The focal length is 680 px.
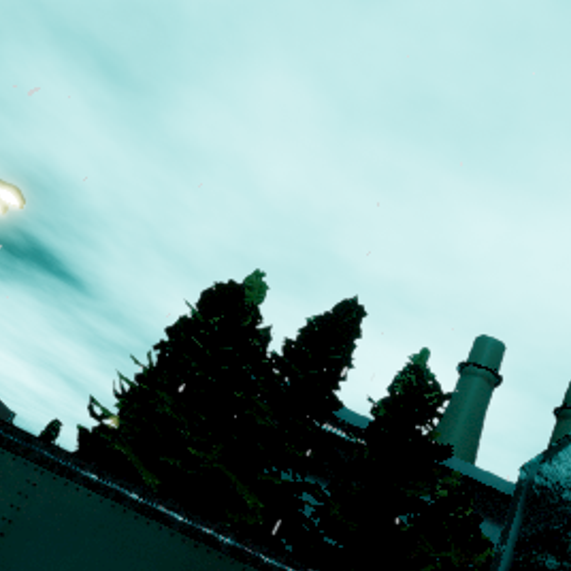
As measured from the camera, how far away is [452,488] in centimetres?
3350

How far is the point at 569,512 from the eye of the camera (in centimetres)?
1439

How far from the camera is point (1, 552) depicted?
5.52 metres

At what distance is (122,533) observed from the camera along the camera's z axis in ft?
18.4

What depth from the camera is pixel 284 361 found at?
22.6 metres

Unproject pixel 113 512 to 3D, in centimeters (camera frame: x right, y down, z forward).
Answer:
(-138, 188, 567)

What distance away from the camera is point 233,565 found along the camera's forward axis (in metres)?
5.48

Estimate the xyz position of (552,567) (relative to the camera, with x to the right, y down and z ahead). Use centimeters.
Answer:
(596, 629, 1432)

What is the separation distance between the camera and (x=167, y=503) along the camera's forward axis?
226 inches

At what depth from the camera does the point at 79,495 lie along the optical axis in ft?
18.8

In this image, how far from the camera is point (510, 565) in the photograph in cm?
1706
